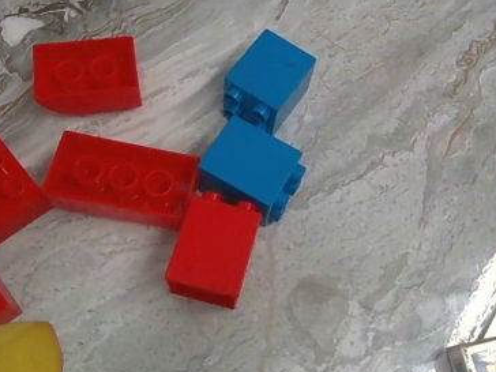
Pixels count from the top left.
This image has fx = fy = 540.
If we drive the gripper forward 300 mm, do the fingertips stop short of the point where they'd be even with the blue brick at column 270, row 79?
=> Nope
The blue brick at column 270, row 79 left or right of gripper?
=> Left
